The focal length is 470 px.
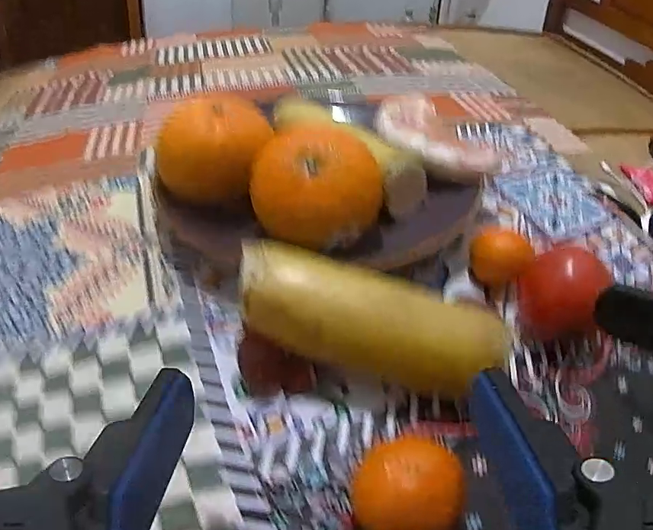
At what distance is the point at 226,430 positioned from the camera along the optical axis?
172 mm

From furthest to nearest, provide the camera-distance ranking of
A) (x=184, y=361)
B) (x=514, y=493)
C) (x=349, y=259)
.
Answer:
(x=349, y=259)
(x=184, y=361)
(x=514, y=493)

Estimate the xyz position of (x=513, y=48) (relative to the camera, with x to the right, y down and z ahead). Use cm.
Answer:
(57.3, -66.2, 124.7)

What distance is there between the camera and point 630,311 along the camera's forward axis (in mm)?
109

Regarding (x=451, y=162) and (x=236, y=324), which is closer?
(x=236, y=324)

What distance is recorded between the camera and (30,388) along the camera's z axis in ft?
0.58

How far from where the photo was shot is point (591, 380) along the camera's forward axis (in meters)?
0.19

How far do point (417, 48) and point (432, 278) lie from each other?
1.08 meters

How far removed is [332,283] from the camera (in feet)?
0.57

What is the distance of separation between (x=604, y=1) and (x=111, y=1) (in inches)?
93.24

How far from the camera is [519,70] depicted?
1.08 m

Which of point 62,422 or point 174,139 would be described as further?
point 174,139

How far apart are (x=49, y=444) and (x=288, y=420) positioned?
102 mm

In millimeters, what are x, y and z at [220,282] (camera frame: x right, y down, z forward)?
(-53, 9, 234)

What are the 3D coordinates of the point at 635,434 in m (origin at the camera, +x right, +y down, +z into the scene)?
(0.137, 0.077, 0.166)

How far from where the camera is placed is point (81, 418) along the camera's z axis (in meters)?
0.17

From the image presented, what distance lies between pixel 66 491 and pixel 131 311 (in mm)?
161

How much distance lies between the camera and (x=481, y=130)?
37.1 cm

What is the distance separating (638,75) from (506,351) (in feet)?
4.87

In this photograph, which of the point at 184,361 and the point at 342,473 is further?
the point at 184,361

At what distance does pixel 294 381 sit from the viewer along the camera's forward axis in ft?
0.62

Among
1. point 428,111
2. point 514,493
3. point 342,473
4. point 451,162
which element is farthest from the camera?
point 428,111

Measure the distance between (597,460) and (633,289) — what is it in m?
0.06
